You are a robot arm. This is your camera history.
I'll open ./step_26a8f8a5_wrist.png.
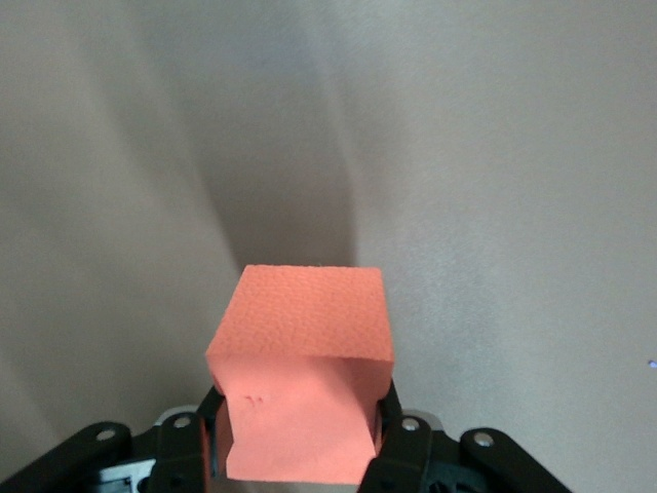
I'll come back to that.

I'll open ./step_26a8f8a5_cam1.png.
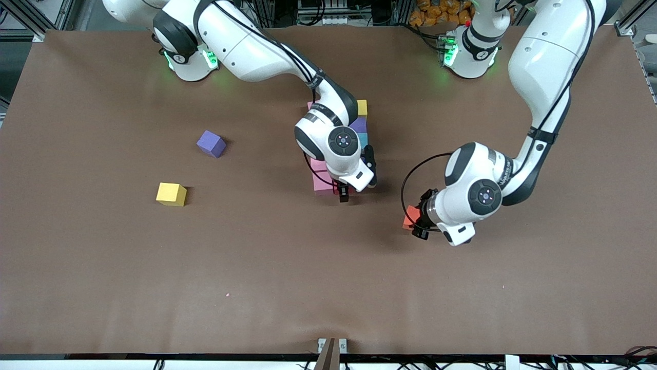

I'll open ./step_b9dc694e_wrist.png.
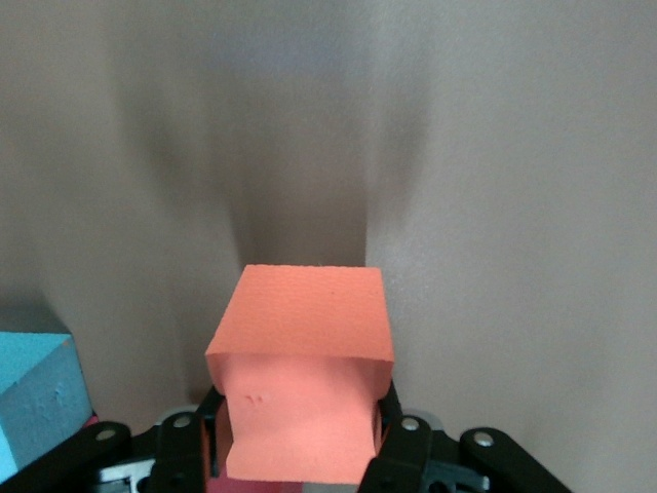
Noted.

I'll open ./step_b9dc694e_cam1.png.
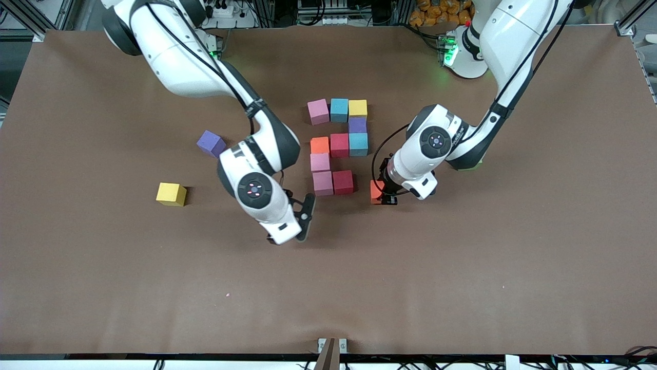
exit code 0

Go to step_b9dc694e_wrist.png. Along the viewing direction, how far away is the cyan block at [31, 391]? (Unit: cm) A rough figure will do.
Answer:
Roughly 21 centimetres.
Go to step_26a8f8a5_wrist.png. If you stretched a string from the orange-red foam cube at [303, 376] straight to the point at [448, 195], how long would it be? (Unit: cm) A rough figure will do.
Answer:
Around 13 centimetres.
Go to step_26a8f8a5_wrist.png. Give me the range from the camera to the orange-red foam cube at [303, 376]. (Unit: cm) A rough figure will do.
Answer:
13 centimetres, roughly.
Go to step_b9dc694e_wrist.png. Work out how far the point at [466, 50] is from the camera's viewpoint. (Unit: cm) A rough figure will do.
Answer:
Its depth is about 17 centimetres.
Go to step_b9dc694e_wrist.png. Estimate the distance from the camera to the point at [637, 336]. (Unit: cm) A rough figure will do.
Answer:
Roughly 22 centimetres.
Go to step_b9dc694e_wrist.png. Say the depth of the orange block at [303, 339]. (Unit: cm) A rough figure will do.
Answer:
Approximately 13 centimetres.
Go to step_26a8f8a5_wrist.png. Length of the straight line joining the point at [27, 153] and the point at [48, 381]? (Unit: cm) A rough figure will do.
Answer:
roughly 16 centimetres
